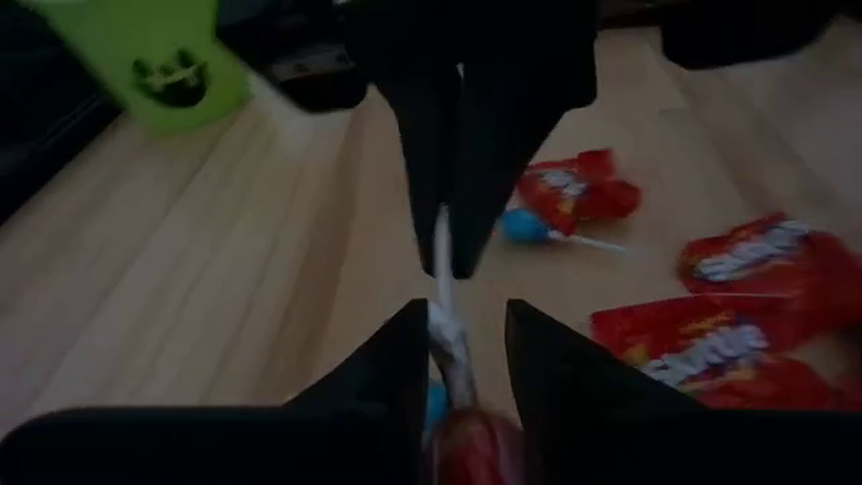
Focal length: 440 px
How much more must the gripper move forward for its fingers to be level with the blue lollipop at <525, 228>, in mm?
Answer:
About 145mm along the axis.
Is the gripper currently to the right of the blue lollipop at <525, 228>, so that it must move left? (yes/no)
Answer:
No.
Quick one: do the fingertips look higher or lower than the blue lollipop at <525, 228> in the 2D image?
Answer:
In the 2D image, the fingertips appear lower than the blue lollipop at <525, 228>.
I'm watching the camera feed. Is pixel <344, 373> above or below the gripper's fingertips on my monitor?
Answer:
In the 2D image, pixel <344, 373> is below the gripper's fingertips.
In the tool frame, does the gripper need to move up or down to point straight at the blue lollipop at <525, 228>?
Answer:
It's down in the gripper's frame.
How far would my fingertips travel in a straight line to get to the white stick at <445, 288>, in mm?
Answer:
Looks like 12mm.
